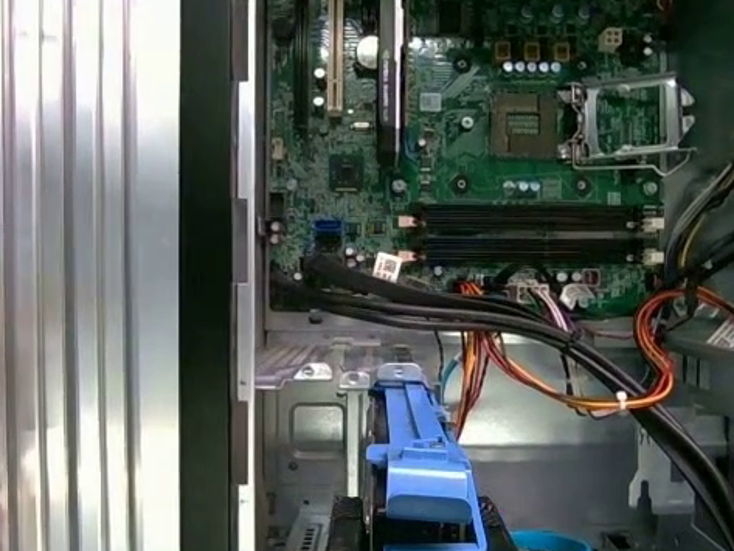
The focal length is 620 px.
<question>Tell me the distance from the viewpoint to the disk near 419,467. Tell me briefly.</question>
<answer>The depth is 13.1 centimetres.</answer>
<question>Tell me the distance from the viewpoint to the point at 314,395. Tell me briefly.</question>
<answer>The depth is 39.8 centimetres.</answer>
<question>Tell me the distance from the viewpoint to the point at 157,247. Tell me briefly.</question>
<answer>The depth is 40.4 centimetres.</answer>
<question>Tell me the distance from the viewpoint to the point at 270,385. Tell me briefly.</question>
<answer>The depth is 24.2 centimetres.</answer>
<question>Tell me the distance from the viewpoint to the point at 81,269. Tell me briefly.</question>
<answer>The depth is 40.5 centimetres.</answer>
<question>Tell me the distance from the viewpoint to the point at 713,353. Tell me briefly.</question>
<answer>The depth is 31.1 centimetres.</answer>
